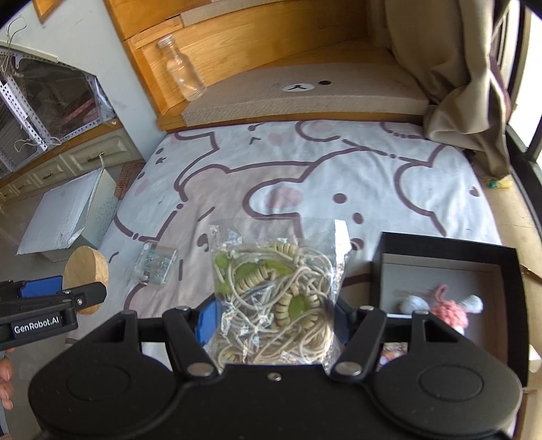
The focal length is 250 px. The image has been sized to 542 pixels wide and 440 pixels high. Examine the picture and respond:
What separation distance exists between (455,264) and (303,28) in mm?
759

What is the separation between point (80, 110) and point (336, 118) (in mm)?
958

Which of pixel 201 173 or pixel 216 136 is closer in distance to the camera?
pixel 201 173

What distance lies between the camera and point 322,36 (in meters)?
0.634

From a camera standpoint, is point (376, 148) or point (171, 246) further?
point (376, 148)

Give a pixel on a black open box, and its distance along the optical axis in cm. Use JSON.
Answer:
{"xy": [440, 250], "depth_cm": 25.2}

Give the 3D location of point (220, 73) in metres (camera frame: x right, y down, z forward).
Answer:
(-0.150, -0.435, 0.566)

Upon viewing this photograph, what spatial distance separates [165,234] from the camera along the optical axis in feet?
1.280

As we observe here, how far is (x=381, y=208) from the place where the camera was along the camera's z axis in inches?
13.66

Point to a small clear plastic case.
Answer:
(154, 262)

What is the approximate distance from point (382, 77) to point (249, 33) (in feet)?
1.210

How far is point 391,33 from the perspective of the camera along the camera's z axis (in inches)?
17.49

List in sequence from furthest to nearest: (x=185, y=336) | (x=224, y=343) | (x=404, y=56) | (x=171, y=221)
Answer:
(x=404, y=56) > (x=171, y=221) > (x=224, y=343) > (x=185, y=336)

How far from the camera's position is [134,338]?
66mm

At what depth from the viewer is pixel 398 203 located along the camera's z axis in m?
0.348

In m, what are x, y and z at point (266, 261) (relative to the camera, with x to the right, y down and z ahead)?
(-0.005, 0.013, 0.124)

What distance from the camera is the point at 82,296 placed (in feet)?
0.476

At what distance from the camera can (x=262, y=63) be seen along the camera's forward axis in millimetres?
608
